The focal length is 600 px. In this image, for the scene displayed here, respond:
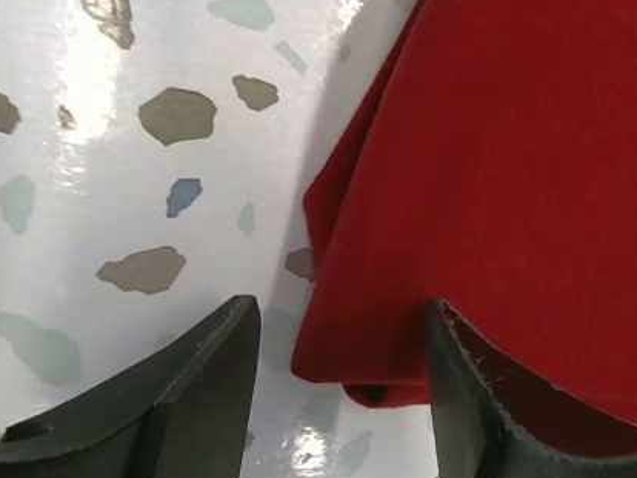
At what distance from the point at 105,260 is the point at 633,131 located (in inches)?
5.84

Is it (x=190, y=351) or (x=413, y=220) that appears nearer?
(x=190, y=351)

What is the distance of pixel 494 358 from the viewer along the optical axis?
3.97 inches

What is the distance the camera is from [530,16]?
14.7cm

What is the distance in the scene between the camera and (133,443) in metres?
0.073

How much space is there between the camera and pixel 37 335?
15.5 centimetres

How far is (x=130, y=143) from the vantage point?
6.09 inches

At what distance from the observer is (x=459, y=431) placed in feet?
0.314

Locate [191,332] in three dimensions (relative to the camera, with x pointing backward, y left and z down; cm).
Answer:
(-11.9, 2.4, 1.8)

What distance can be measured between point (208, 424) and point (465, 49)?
0.102 m

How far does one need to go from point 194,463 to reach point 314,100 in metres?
0.102

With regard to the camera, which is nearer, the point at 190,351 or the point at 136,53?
the point at 190,351

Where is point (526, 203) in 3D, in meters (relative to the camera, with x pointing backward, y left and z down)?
(-0.160, -0.057, -0.010)

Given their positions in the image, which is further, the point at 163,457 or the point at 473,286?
the point at 473,286

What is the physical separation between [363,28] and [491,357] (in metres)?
0.104

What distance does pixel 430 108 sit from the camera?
0.143m

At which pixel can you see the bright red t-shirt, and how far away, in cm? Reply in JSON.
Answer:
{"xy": [610, 114], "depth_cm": 16.0}

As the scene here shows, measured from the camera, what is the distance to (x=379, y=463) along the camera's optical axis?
7.27 inches
